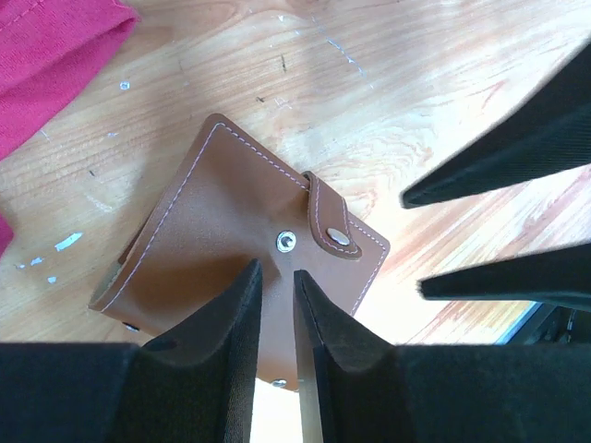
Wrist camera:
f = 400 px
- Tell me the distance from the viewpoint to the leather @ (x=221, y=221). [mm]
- Around 139 millimeters.
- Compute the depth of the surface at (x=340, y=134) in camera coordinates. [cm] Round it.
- The camera is 19 centimeters from the surface at (x=340, y=134).
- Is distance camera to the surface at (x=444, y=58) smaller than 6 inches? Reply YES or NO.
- NO
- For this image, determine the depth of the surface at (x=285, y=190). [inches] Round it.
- Depth: 6 inches.
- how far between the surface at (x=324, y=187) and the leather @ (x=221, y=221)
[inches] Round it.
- It comes to 2 inches.
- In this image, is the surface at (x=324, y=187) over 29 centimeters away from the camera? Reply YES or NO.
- NO
